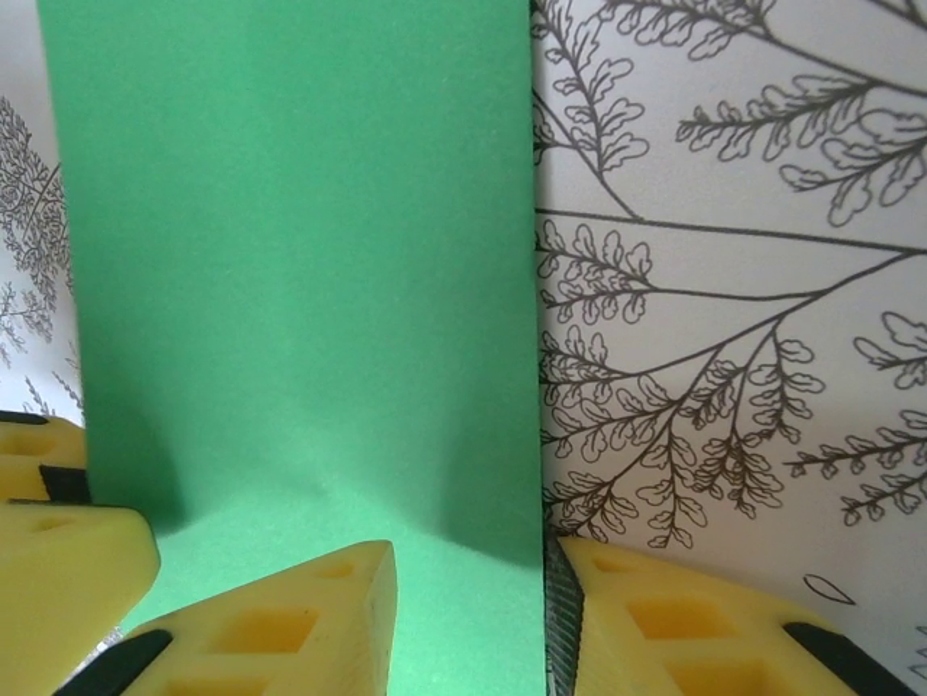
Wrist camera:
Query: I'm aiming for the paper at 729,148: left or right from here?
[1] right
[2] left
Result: [1] right
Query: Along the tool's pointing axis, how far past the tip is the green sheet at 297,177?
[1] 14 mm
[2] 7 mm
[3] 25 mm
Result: [3] 25 mm
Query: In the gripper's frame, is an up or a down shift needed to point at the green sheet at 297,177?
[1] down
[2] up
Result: [2] up
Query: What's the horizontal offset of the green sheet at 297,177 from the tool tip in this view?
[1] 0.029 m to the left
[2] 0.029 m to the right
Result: [1] 0.029 m to the left
